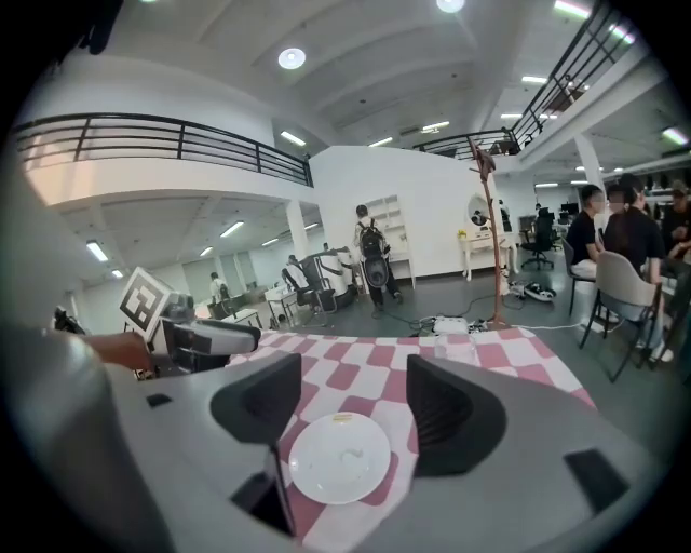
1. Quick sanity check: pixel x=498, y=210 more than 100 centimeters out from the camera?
Yes
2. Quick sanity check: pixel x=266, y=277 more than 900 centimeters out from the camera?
No
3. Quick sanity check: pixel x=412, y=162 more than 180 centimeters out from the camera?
Yes
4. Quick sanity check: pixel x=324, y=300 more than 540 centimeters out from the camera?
No
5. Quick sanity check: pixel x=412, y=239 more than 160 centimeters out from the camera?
Yes
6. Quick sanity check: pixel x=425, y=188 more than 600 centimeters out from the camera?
No
